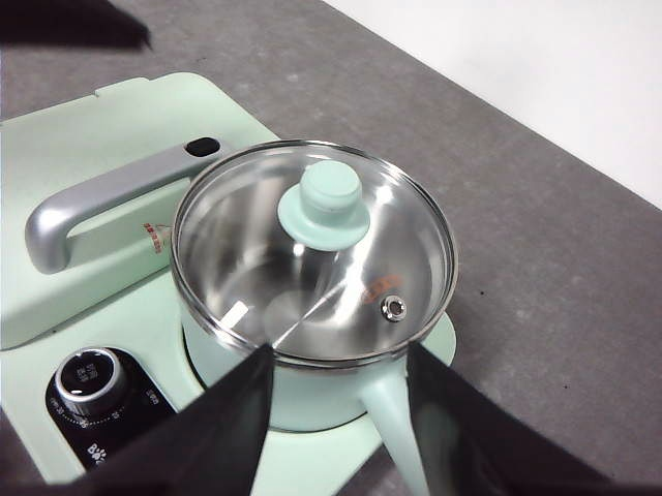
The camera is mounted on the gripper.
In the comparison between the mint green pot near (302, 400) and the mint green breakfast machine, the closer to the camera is the mint green pot.
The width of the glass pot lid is 15.7 centimeters.
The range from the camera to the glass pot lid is 30.2 centimeters.
